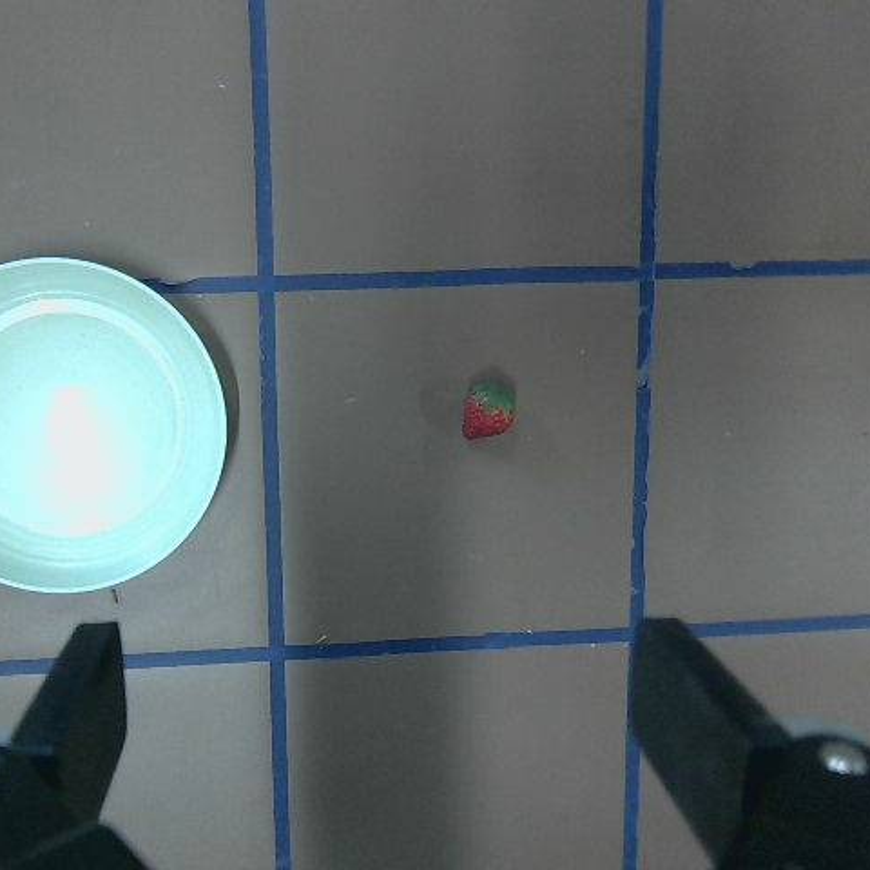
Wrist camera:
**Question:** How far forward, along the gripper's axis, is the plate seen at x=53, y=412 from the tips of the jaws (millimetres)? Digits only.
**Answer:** 350

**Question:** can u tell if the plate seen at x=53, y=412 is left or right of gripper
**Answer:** left

